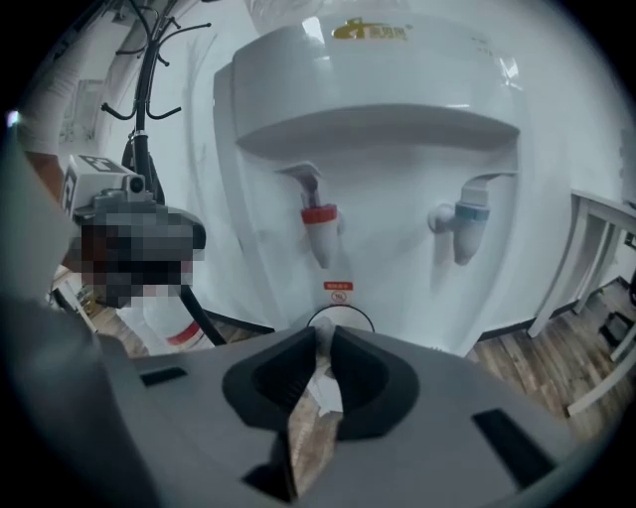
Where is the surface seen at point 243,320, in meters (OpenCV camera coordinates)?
(-0.410, 0.375, 0.707)

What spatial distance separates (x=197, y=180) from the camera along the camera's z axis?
45.3 cm

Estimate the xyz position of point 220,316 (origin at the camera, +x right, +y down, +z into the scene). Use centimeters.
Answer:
(-57.8, 37.5, 72.7)

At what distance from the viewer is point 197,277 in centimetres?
67.9

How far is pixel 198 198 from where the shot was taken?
1.591ft

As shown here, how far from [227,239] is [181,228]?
0.506m

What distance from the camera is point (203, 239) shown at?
0.325 feet

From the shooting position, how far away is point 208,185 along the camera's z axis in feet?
1.479

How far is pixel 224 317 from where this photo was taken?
2.366 ft

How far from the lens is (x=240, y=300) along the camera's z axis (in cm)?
63.5

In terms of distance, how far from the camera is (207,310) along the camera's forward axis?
30.74 inches

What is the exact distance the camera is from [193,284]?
0.723 metres

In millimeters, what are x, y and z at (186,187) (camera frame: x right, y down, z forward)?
(-568, -271, 478)
